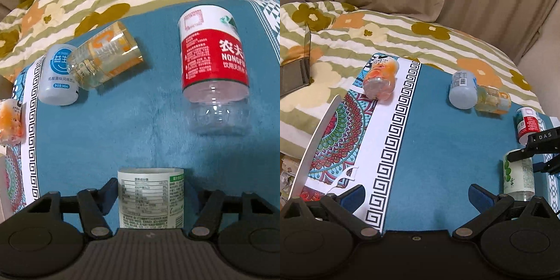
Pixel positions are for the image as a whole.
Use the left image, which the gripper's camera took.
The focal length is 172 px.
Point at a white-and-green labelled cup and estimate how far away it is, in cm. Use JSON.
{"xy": [150, 197], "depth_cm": 11.6}
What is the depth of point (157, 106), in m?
0.192
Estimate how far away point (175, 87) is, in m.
0.185
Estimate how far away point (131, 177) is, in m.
0.120
